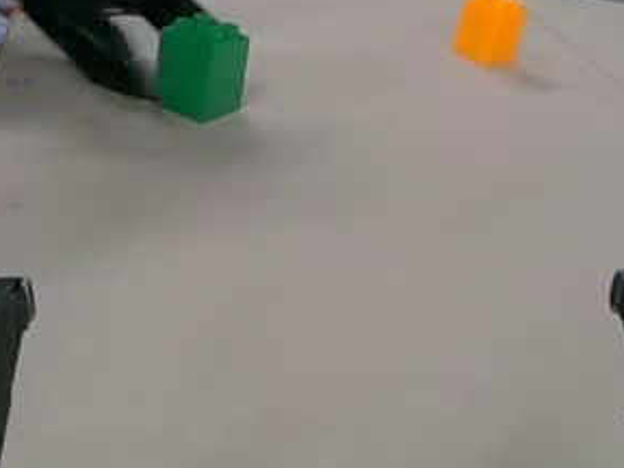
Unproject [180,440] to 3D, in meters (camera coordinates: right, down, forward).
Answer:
(-0.034, 0.053, 0.219)

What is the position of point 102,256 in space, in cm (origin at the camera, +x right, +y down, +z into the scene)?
(-7.1, 0.8, 28.8)

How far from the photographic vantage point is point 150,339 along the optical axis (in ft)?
0.831

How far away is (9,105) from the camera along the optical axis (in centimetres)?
36.6

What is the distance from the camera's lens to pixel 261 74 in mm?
463

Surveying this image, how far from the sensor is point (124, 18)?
16.47 inches

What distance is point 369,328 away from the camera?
279 millimetres

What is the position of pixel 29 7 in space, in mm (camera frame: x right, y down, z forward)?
(-134, -108, 401)

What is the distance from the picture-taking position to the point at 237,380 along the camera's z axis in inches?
9.61

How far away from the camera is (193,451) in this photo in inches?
8.55

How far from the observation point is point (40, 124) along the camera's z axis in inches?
14.16

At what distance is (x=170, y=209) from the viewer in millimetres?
323
